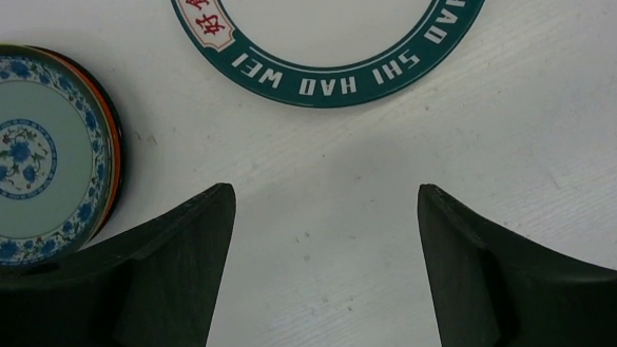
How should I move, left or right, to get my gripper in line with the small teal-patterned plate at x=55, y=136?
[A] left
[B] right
A
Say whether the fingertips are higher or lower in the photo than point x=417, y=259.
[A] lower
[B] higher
B
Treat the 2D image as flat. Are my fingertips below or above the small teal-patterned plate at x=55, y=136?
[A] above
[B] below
B
